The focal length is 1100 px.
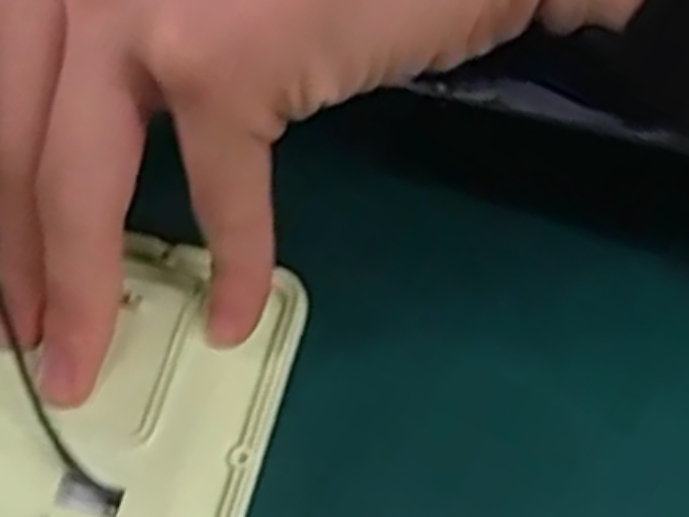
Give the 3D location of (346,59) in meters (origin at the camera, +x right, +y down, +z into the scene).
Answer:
(0.000, -0.037, 0.210)

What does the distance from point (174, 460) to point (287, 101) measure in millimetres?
89

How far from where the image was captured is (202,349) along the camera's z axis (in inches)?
10.30

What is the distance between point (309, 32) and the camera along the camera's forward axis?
204 millimetres

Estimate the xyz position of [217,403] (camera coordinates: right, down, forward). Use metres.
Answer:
(-0.030, 0.034, 0.258)

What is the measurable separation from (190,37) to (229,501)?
109 millimetres

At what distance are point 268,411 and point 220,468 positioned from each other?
0.75 inches

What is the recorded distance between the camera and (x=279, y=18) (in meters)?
0.20

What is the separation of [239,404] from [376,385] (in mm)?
44

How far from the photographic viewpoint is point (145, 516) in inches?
9.48

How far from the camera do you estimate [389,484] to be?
0.28 meters

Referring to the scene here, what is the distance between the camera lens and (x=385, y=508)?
27.7 cm

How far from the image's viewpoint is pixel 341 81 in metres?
0.21

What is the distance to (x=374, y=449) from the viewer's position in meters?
0.28

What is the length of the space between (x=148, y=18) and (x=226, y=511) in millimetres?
114

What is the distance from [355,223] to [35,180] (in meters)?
0.10

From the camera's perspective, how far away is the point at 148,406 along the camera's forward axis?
0.832 ft

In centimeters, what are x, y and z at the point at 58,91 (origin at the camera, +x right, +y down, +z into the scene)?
(-5.7, -3.3, 22.1)
